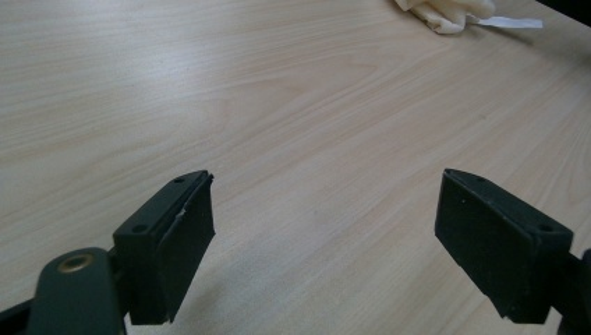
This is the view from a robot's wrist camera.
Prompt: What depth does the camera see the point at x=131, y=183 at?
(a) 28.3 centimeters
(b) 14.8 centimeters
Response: (b)

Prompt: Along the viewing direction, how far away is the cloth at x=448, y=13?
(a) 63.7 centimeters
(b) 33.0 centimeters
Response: (b)

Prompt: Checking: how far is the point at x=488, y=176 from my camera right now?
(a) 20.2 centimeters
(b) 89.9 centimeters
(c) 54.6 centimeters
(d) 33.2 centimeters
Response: (a)

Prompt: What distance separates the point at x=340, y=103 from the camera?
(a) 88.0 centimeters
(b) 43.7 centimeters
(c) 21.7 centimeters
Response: (c)

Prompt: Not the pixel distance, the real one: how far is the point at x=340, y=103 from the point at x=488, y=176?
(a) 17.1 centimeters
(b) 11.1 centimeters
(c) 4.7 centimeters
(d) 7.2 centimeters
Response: (b)

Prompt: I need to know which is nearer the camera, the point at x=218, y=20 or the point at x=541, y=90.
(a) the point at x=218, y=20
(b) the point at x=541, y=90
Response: (a)

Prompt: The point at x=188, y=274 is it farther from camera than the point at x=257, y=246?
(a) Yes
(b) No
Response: (b)

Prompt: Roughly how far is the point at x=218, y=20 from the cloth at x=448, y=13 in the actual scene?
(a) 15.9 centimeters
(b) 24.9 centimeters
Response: (b)

